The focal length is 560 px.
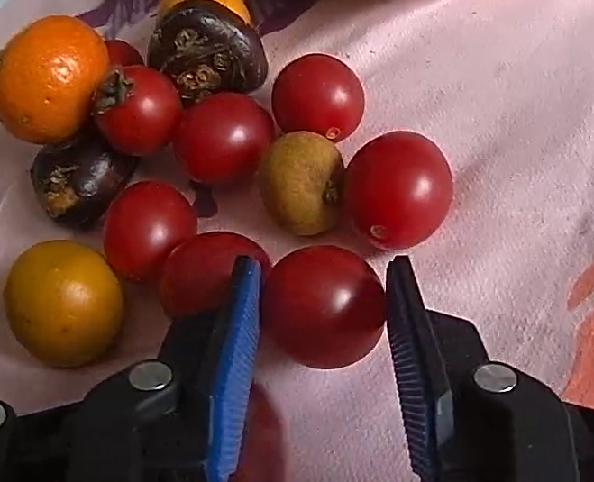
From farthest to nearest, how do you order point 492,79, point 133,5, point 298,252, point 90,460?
point 133,5
point 492,79
point 298,252
point 90,460

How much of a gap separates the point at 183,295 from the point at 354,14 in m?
0.13

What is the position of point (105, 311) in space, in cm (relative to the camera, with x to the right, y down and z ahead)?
(-5.3, 2.1, 14.8)

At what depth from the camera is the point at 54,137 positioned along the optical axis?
17.1 centimetres

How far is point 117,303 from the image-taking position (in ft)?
0.50

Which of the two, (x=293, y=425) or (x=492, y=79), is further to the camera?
(x=492, y=79)

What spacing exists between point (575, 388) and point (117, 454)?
10.1 centimetres

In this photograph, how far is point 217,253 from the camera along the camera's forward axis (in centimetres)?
14.0

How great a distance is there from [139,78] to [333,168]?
2.64 inches

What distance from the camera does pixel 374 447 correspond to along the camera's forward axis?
0.412 ft

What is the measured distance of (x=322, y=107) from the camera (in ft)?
0.53

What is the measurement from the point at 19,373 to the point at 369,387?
0.361ft

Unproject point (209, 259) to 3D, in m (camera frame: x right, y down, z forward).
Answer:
(-0.022, 0.005, 0.139)

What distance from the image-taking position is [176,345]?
0.10 meters

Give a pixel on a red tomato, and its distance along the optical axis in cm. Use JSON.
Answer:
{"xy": [324, 305], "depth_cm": 12.2}

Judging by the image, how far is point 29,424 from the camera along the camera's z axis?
8.0cm

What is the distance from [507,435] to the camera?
0.07m

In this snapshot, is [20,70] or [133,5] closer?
[20,70]
